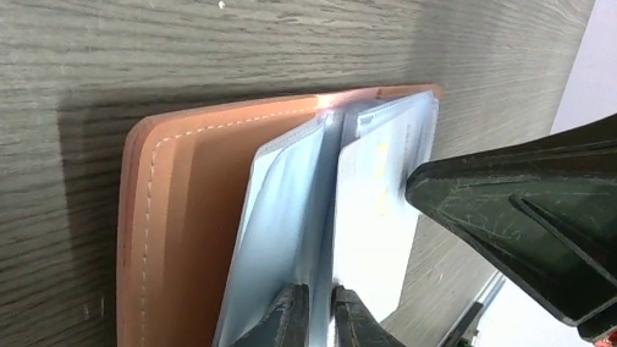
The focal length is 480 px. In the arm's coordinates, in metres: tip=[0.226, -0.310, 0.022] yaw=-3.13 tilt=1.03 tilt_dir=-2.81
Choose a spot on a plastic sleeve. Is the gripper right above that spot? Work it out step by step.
Plastic sleeve: at (274, 227)
Spot straight below the gripper: (314, 292)
Error right in the picture ≈ -0.018 m
Error up in the picture ≈ 0.034 m
Picture right, in the arm's axes = (cos(yaw), sin(yaw)) = (cos(-3.13), sin(-3.13)) = (-1.000, -0.012)
Picture up, in the arm's axes = (-sin(yaw), cos(yaw)) = (0.012, -1.000)
Move = error right · picture right + error up · picture up = -0.018 · (-1.000, -0.012) + 0.034 · (0.012, -1.000) = (0.018, -0.034) m
Goal = tip + move = (0.226, -0.310) + (0.018, -0.034) = (0.244, -0.344) m
Length of the move = √(0.018² + (-0.034)²) = 0.038 m
Lined up (within 0.02 m)? 0.038 ≥ 0.02, so no
